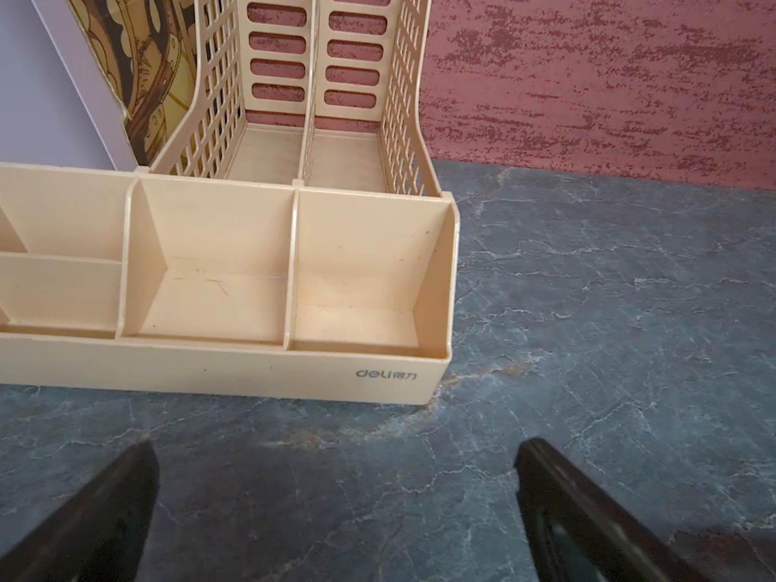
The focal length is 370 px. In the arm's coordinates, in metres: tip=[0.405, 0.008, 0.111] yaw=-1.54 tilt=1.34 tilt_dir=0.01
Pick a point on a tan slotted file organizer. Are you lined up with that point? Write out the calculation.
Tan slotted file organizer: pixel (153, 292)
Spot straight below the gripper: (313, 564)
Error right in the image ≈ -0.098 m
Error up in the image ≈ 0.106 m
Image right, in the arm's axes = (cos(yaw), sin(yaw)) = (cos(-1.54), sin(-1.54)) = (0.031, -1.000)
Image up, in the arm's axes = (-sin(yaw), cos(yaw)) = (1.000, 0.031)
Move = error right × image right + error up × image up = -0.098 × (0.031, -1.000) + 0.106 × (1.000, 0.031) = (0.103, 0.101) m
New position = tip + move = (0.405, 0.008) + (0.103, 0.101) = (0.508, 0.109) m
Distance to move = √(0.103² + 0.101²) = 0.144 m
Lined up (within 0.02 m)? 0.144 ≥ 0.02, so no
